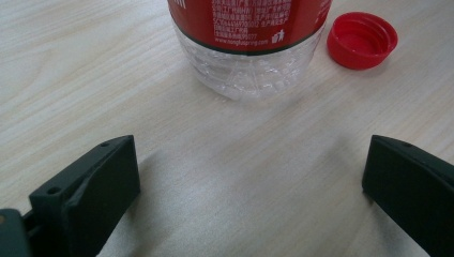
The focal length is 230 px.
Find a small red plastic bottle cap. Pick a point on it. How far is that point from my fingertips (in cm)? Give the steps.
Where the fingertips would meet: pixel (246, 144), depth ≈ 11.4 cm
Small red plastic bottle cap: pixel (361, 42), depth ≈ 12.9 cm
Ahead = object depth − fingertip depth = 12.9 − 11.4 = 1.5 cm
Right of the fingertips ≈ 6.5 cm
Down from the fingertips ≈ -5.6 cm
Total distance = √(ahead² + right² + down²) = √(1.5² + 6.5² + (-5.6)²) = 8.7 cm
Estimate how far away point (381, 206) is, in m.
0.08
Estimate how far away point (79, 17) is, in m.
0.14
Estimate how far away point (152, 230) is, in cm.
9.0
